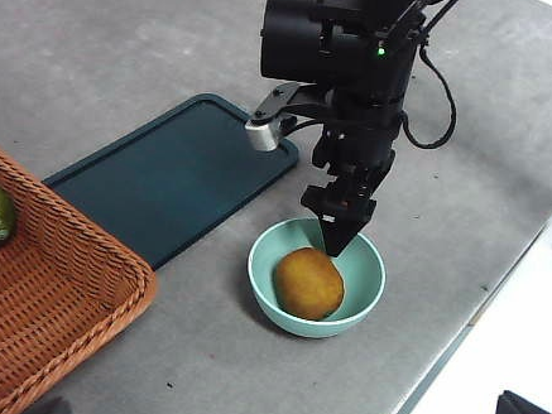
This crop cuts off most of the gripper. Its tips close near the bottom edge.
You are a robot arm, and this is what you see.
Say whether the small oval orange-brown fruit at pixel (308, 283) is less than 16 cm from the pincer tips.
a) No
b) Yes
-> a) No
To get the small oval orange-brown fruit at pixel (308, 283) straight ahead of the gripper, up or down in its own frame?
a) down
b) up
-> a) down
